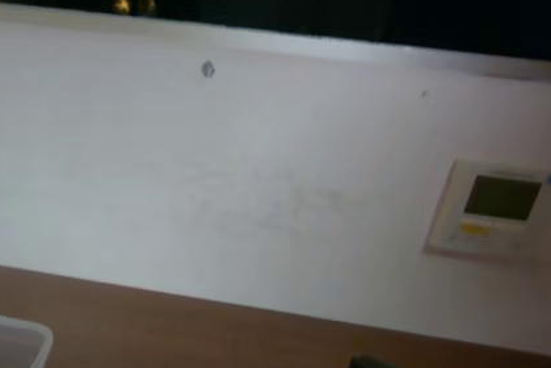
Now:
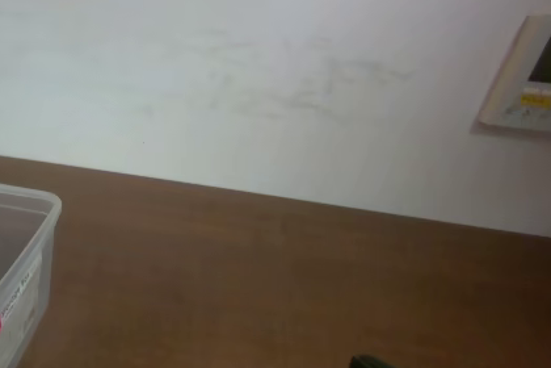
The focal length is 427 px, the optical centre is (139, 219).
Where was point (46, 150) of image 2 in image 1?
[38, 259]
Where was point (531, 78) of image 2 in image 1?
[466, 210]
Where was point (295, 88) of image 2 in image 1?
[265, 212]
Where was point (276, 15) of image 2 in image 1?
[245, 151]
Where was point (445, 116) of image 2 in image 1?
[398, 239]
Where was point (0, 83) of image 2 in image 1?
out of view
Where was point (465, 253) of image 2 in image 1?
[428, 367]
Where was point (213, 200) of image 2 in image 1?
[193, 311]
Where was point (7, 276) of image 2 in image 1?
out of view
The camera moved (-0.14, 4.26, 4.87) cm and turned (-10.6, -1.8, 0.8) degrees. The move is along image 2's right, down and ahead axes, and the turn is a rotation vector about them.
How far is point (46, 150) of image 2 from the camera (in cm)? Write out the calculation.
Match in image 1: (38, 259)
Lens distortion: small
Without the rotation = (38, 259) rotated by (10.6, 1.8, -0.8) degrees = (52, 181)
Parallax in y = 181 - 150 = 31 px
Pixels from centre = 181 - 219 = -38 px
Depth = (focal length × move down - pixels from centre × move ahead) / parallax = (427 × 4.26 - (-38) × 4.87) / 31 = (1819.02 - (-185.06)) / 31 = 2004.08 / 31 = 64.6 cm
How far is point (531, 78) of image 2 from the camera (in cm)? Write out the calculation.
Match in image 1: (466, 210)
Lens distortion: too large to triangulate
Depth by eye ≈ 48.7 cm
